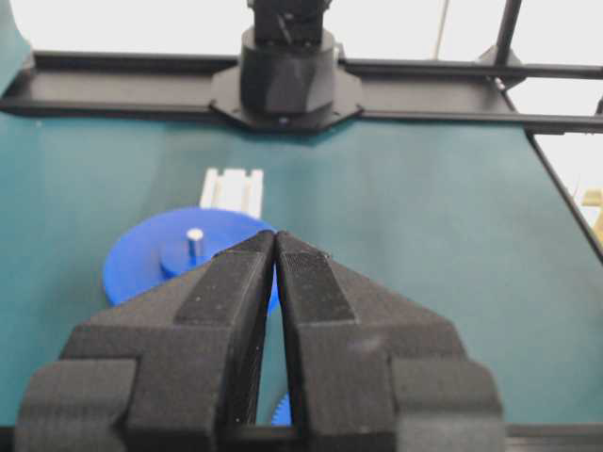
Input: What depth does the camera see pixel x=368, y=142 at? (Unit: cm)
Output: 70.7 centimetres.
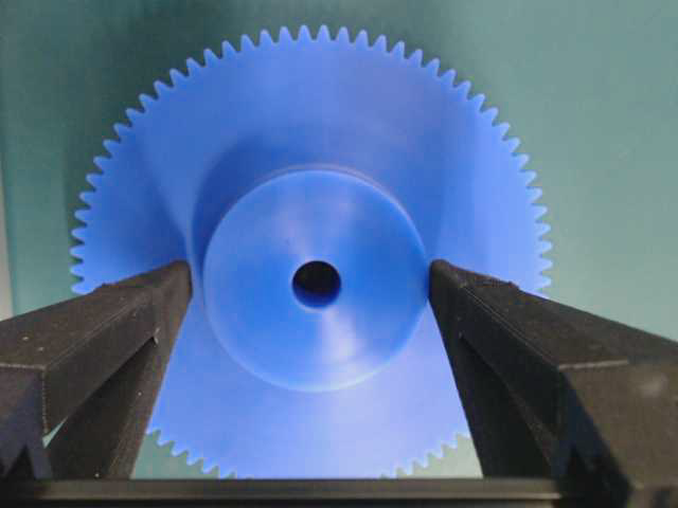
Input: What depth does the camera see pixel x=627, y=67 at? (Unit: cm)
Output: 18.1 centimetres.
